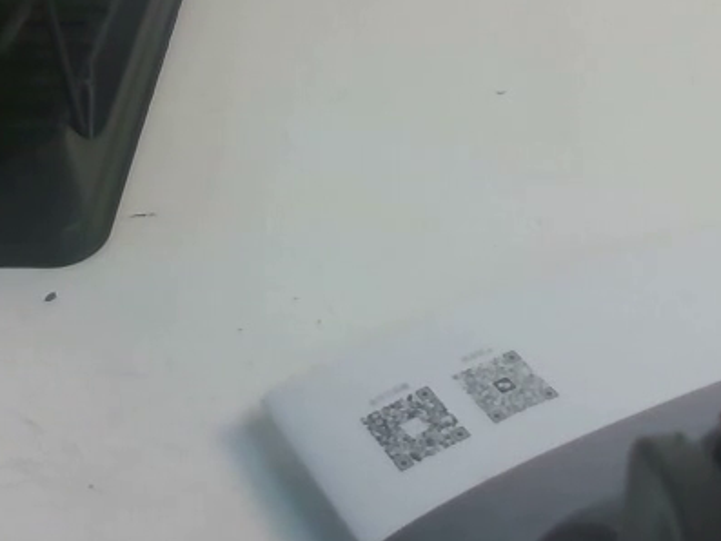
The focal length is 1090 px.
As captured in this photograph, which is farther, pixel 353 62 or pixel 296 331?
pixel 353 62

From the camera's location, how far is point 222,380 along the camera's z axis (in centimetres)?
30.9

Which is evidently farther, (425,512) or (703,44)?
(703,44)

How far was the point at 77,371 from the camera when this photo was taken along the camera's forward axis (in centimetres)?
31.4

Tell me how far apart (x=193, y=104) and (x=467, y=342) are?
18.5cm

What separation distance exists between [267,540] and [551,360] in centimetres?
8.6

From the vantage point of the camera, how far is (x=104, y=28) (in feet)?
1.320

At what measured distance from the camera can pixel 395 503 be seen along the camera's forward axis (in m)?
0.249

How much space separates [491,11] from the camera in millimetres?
480

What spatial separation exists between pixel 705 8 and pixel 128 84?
0.793 feet

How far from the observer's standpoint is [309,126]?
0.414 m

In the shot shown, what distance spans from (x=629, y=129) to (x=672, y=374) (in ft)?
0.467

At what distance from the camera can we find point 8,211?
0.340 meters

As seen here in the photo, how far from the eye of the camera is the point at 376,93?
430mm

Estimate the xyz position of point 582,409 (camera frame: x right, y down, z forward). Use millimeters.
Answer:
(54, 34, 273)

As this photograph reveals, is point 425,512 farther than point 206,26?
No

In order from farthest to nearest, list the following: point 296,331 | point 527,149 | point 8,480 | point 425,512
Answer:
point 527,149 > point 296,331 > point 8,480 > point 425,512

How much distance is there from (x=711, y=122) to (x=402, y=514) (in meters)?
0.224

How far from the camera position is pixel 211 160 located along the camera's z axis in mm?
397

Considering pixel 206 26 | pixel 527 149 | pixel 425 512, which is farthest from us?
pixel 206 26

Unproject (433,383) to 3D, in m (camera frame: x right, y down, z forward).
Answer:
(0.018, 0.029, 0.279)

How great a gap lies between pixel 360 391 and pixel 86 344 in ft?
0.307

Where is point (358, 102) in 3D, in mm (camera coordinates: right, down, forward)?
(-1, -65, 425)
